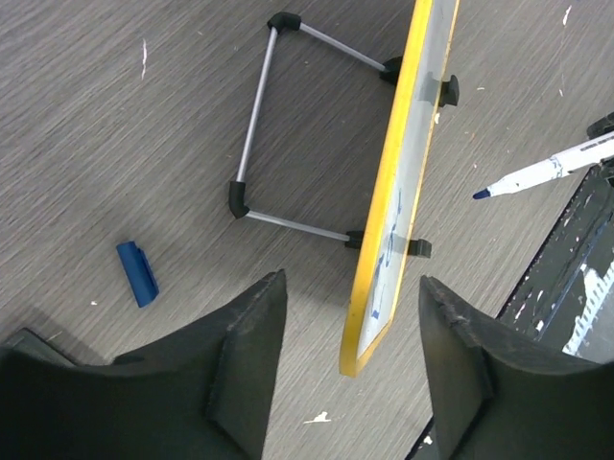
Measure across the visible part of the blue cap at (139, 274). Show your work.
Actual size ≈ 4.1 cm
Edges: (126, 242), (150, 301)
Size in the image = √((150 - 126)² + (301 - 242)²) = 64 px
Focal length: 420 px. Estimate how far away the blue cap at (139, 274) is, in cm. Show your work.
Depth = focal length · actual size / size in the image = 420 · 4.1 / 64 = 26.9 cm
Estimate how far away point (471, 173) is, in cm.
40.4
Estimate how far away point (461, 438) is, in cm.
8.4
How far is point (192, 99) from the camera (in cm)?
28.1
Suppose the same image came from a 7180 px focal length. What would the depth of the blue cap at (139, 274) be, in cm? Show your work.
Depth = focal length · actual size / size in the image = 7180 · 4.1 / 64 = 460.0 cm
